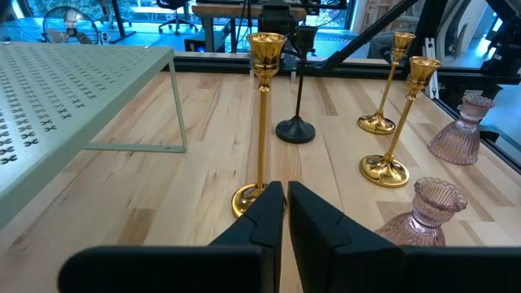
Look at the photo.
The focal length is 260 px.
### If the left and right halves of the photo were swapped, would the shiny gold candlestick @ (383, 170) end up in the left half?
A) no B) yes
B) yes

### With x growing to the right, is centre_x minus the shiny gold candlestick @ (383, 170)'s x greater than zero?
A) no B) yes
A) no

